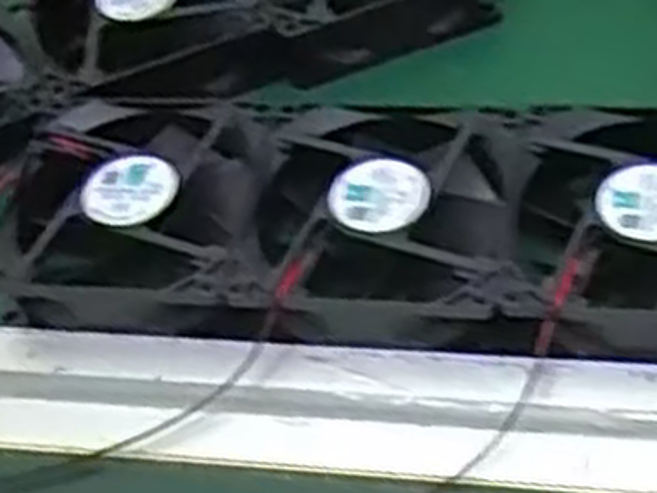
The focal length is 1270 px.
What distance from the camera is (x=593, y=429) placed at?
13.53 inches

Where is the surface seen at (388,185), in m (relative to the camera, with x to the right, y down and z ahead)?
(0.018, -0.018, 0.385)

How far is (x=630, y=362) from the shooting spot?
0.35 m

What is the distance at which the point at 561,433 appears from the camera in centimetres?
34.1

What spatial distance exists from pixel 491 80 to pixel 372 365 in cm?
13.4

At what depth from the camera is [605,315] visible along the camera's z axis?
34.9cm

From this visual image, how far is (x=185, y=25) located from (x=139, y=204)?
0.283 ft

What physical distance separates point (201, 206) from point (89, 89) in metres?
0.07

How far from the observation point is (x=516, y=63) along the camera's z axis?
455mm

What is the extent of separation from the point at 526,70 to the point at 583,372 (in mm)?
142

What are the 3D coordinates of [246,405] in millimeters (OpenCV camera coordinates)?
(-24, 46, 369)

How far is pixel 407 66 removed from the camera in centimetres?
45.8

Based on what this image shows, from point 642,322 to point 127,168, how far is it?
6.69 inches

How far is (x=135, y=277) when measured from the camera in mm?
393

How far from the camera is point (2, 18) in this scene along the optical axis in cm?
47.7

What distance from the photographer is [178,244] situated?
0.40 meters

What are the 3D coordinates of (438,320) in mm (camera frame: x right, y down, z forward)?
(32, 22, 364)
